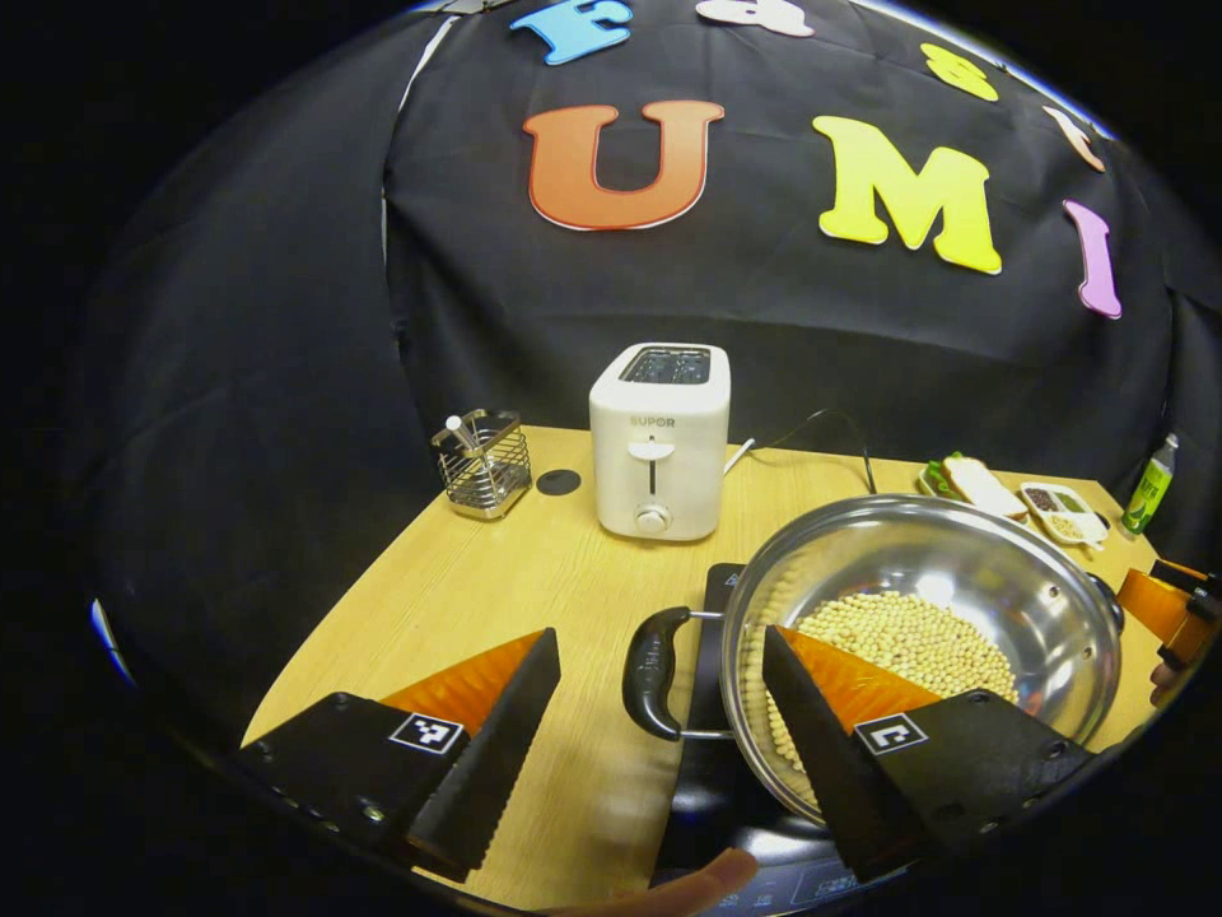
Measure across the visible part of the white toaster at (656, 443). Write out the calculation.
Physical size ≈ 11.0 cm
Edge pixels: (593, 443), (727, 443)
Apparent size = 727 - 593 = 134 px
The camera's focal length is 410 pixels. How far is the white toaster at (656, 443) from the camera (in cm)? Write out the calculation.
Distance from the camera = focal length · physical size / apparent size = 410 · 11.0 / 134 = 33.7 cm
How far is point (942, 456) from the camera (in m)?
0.612
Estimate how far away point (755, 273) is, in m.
0.514
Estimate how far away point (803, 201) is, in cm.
45.4
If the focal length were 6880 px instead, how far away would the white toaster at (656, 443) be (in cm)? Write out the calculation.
Distance from the camera = focal length · physical size / apparent size = 6880 · 11.0 / 134 = 564.8 cm
